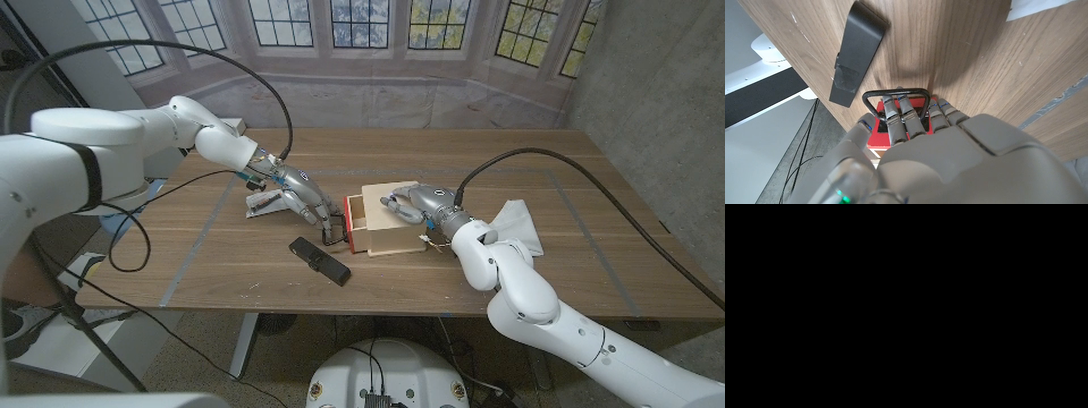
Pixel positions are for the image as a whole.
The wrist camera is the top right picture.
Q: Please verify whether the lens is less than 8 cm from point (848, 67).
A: No.
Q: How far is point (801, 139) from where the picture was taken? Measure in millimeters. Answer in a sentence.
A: Along the camera's viewing axis, point (801, 139) is 1122 mm out.
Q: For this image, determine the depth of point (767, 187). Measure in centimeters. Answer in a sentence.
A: The depth of point (767, 187) is 91.9 cm.
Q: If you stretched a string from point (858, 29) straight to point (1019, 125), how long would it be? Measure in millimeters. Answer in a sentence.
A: A string stretched from point (858, 29) to point (1019, 125) would measure 371 mm.
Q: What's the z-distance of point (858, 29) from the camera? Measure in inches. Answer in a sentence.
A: Measured from the camera, point (858, 29) is 5.2 in away.
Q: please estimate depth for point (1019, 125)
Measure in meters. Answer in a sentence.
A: The estimated depth of point (1019, 125) from the camera is 0.292 m.
